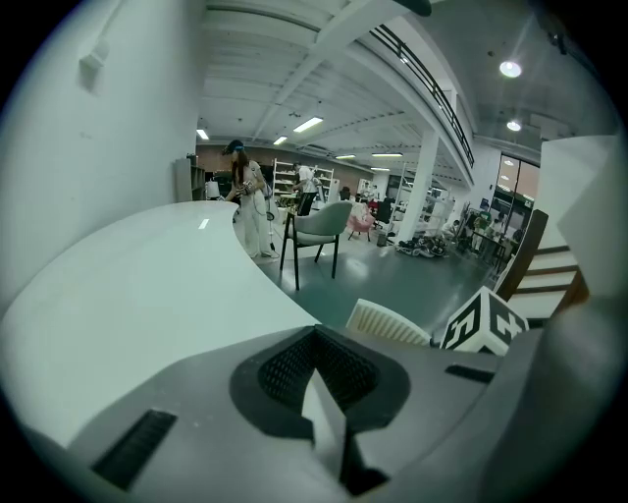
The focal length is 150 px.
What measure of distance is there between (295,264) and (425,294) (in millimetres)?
1537

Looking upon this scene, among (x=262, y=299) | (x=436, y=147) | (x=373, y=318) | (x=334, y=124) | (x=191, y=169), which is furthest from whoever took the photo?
(x=334, y=124)

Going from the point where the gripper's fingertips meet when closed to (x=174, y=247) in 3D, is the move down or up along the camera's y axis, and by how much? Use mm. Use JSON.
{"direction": "up", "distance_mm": 65}

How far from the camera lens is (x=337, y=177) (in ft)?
17.329

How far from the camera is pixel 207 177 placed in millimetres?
4455

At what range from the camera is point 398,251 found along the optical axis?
2666 millimetres

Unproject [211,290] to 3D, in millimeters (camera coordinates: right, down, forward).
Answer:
(-122, 45, 157)

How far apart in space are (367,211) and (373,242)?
85.9 centimetres

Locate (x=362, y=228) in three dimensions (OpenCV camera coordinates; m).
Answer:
(1.258, -0.629, 3.603)

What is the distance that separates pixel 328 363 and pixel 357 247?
10.278ft

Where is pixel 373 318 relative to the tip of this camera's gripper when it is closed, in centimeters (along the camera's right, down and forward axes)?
(11.2, 7.6, 15.7)

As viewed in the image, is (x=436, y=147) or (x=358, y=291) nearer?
(x=358, y=291)

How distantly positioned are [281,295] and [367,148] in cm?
636.5

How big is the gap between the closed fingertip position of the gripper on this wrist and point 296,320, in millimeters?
46

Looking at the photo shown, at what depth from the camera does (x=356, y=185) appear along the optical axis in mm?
5440

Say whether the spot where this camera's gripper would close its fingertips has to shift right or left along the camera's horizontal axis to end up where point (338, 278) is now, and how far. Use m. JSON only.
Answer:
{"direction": "right", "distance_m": 0.263}

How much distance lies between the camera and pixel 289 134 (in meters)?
4.264

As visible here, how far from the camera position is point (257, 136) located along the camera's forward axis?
166.85 inches

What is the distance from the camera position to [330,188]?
5.293 m

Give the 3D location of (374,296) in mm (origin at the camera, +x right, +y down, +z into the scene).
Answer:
(603, 419, 1359)

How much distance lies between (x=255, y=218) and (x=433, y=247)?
340.0cm

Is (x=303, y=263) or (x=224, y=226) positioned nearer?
(x=224, y=226)

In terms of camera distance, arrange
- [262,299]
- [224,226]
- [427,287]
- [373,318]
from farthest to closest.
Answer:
[427,287] > [224,226] > [373,318] > [262,299]

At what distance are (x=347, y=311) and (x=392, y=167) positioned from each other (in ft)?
19.845

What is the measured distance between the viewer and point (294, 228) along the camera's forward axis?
3.606 feet

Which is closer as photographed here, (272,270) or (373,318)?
(373,318)

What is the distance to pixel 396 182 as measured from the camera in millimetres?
4947
